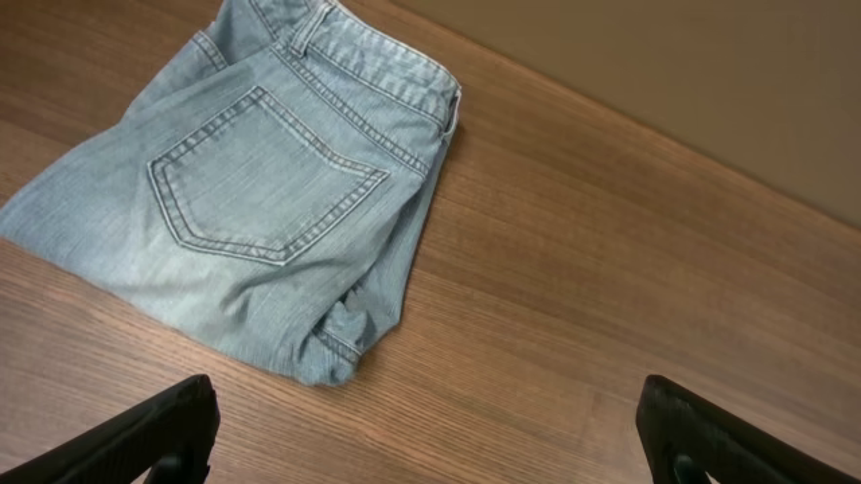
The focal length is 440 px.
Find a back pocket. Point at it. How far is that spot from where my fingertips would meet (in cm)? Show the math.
Where the fingertips would meet: pixel (426, 397), depth ≈ 9.5 cm
Back pocket: pixel (258, 188), depth ≈ 30.4 cm
Forward = object depth − fingertip depth = 30.4 − 9.5 = 20.9 cm
Right of the fingertips ≈ -11.9 cm
Down from the fingertips ≈ -7.2 cm
Total distance = √(forward² + right² + down²) = √(20.9² + (-11.9)² + (-7.2)²) = 25.1 cm
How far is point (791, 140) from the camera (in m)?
0.406
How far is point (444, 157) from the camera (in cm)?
38.0
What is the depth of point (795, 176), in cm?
44.1
